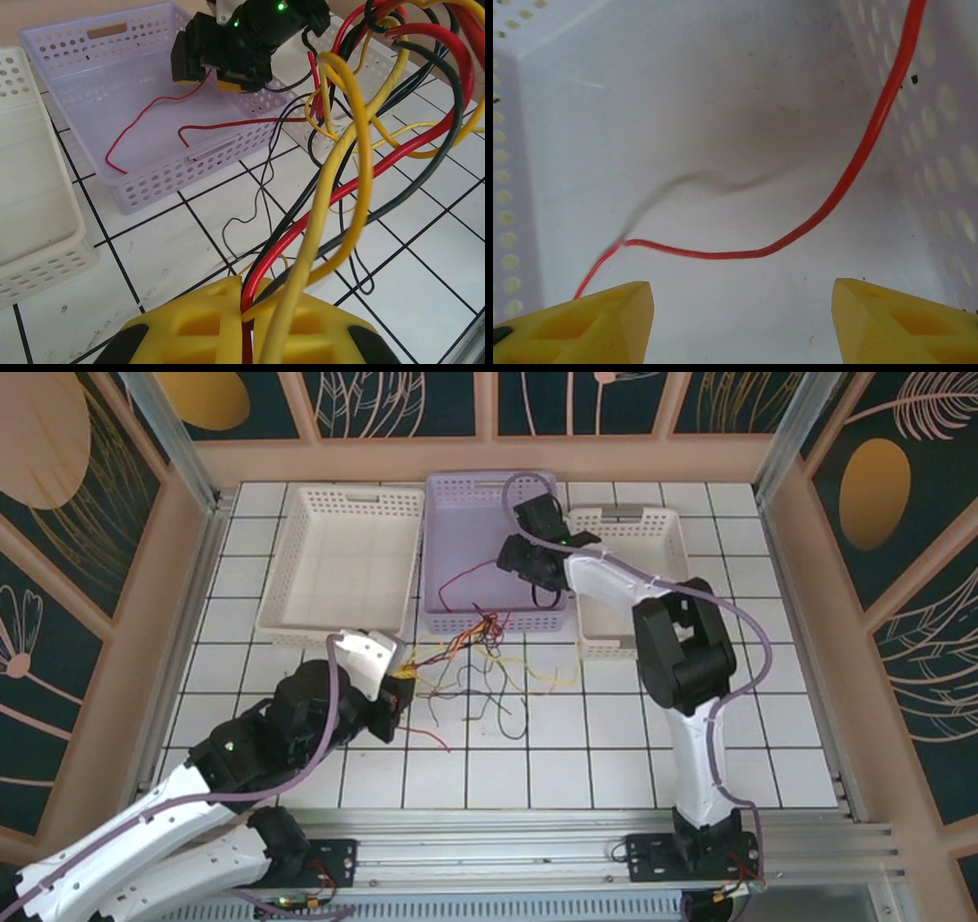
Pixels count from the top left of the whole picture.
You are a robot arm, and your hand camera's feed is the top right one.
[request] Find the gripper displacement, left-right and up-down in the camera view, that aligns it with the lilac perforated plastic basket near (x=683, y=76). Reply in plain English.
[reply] The offset is 33 mm left and 51 mm up.
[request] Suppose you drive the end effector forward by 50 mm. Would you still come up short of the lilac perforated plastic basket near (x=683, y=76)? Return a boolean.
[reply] True
